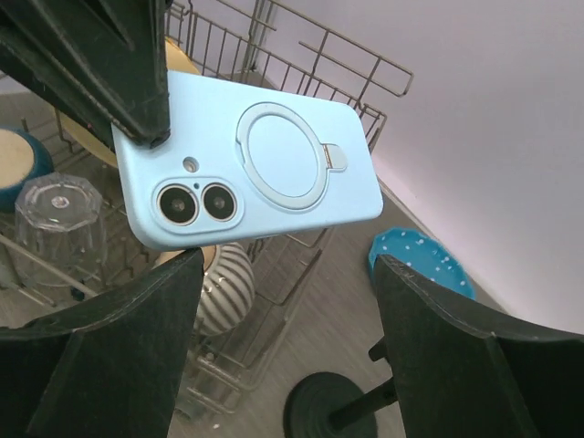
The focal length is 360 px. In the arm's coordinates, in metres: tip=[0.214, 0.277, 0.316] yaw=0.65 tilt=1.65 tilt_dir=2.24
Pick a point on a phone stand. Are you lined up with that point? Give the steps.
Phone stand: pixel (333, 412)
Where the gripper would land, going straight down: (225, 380)
Error right in the picture ~ 0.140 m
Error up in the picture ~ 0.029 m (measured parallel to the ground, though from here the point appears below the landing spot)
Picture right, in the arm's axes = (cos(yaw), sin(yaw)) = (cos(0.65), sin(0.65)) = (0.796, 0.605)
Picture up, in the arm's axes = (-sin(yaw), cos(yaw)) = (-0.605, 0.796)
Move = error right * picture right + error up * picture up = 0.140 * (0.796, 0.605) + 0.029 * (-0.605, 0.796) = (0.094, 0.108) m
New position = tip + move = (0.214, 0.277) + (0.094, 0.108) = (0.308, 0.385) m
Length of the move = sqrt(0.094**2 + 0.108**2) = 0.143 m
Lined up (within 0.02 m)? 0.143 >= 0.02, so no
